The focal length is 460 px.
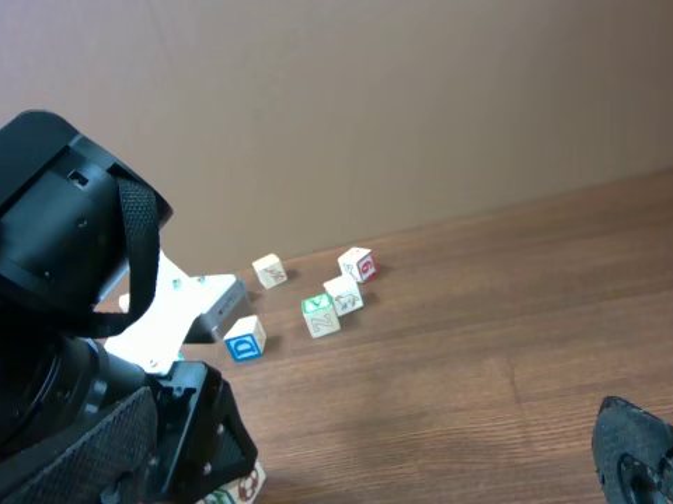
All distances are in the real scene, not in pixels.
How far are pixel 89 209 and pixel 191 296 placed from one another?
0.111 m

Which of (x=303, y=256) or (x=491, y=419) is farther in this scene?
(x=303, y=256)

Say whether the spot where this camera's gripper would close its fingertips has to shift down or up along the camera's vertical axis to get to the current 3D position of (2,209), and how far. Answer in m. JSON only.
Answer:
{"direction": "up", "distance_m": 0.050}

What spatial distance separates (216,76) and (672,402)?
0.553 metres

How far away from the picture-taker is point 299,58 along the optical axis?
1.778ft

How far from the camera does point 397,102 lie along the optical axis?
1.823 feet

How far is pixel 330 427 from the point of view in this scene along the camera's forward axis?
34.6 centimetres

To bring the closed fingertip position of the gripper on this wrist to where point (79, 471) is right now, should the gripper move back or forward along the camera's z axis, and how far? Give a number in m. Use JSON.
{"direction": "back", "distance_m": 0.020}

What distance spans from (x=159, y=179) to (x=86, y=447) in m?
0.598

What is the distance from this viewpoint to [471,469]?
0.908 feet

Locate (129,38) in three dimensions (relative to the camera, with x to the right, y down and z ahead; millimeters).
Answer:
(-240, -250, 548)

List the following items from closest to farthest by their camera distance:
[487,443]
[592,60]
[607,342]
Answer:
[487,443], [607,342], [592,60]

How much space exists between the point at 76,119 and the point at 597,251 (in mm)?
637

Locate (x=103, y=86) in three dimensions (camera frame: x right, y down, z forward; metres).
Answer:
(-0.283, -0.203, 0.576)

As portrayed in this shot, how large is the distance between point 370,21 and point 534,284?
346mm

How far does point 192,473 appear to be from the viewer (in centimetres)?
21.9

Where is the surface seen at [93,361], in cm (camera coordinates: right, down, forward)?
(-10.7, 4.9, 20.9)

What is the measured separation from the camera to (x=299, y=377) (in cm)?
41.3

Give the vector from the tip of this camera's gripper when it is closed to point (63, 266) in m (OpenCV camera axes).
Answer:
(-0.107, -0.029, 0.079)

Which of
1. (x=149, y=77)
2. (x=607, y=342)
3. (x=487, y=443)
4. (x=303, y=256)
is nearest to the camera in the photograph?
(x=487, y=443)

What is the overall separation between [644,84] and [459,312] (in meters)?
0.382

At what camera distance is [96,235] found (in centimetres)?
18.1

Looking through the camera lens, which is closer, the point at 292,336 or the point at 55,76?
the point at 292,336

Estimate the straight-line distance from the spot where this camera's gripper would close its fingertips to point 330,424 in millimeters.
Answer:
272

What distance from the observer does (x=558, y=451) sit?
0.878 feet

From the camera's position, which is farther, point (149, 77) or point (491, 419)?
point (149, 77)

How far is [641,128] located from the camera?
0.543 m
